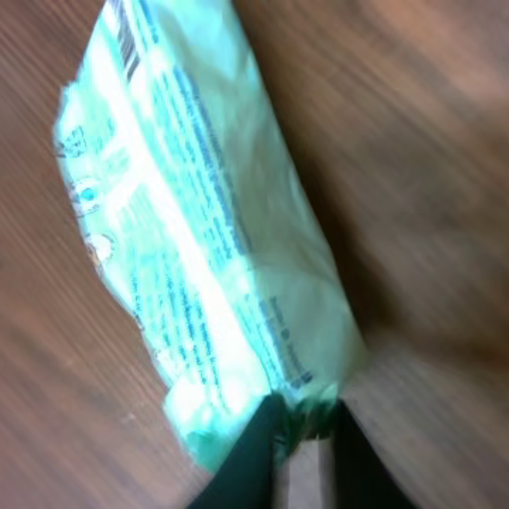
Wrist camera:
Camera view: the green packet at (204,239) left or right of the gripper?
Left.

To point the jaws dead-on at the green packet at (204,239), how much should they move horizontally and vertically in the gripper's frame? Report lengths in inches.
Left by 0.8in / up by 1.4in.

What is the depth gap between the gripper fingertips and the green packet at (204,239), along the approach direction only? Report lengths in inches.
About 0.4in.

